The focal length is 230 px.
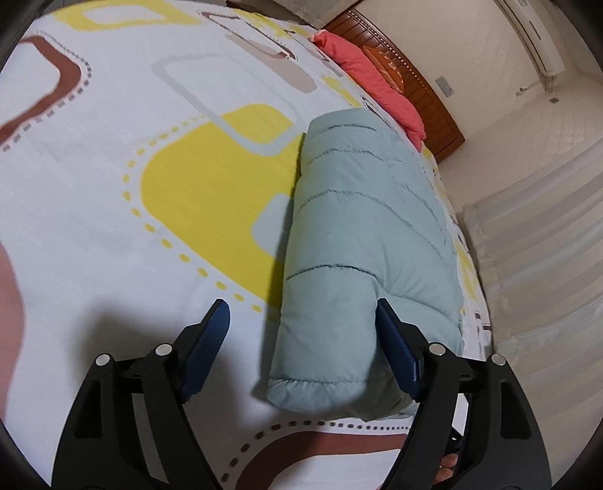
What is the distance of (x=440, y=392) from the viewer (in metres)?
0.049

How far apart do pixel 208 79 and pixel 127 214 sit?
7.00 inches

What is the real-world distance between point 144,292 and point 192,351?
0.150ft

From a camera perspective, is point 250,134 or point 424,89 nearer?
point 250,134

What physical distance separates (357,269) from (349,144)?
4.60 inches

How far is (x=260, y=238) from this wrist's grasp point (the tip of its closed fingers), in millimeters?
54

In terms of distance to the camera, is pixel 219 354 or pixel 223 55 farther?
pixel 223 55

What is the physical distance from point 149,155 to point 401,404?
0.204 meters

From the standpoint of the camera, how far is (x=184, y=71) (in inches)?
6.40

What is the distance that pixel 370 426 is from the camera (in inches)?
5.94

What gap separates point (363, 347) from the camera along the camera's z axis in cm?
9.3

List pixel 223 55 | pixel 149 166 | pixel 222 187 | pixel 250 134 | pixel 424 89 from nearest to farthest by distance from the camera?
pixel 149 166
pixel 222 187
pixel 250 134
pixel 223 55
pixel 424 89

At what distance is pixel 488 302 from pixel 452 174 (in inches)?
41.99

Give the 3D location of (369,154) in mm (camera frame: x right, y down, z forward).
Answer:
(55, -74, 175)

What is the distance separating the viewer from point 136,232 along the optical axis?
99 millimetres

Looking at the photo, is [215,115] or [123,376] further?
[215,115]

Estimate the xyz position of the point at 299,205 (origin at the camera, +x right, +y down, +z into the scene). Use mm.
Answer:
(-2, -27, 157)

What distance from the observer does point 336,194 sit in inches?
5.64

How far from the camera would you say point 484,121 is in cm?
126.0

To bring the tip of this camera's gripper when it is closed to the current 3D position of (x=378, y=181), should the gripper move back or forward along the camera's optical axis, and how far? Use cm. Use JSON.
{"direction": "forward", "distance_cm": 2.9}

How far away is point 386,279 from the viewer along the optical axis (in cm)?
12.6

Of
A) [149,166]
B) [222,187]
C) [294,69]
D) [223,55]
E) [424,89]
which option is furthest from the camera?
[424,89]

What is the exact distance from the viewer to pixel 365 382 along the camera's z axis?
86 mm

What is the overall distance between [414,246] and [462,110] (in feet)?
6.425

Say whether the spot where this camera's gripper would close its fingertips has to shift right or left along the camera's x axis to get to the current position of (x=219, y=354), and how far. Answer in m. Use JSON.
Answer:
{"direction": "left", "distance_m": 0.042}

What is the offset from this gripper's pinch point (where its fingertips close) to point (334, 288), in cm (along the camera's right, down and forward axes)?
(1.5, -1.5, -2.4)

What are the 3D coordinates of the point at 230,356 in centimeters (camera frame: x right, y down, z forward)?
(-3.8, 5.8, 10.9)
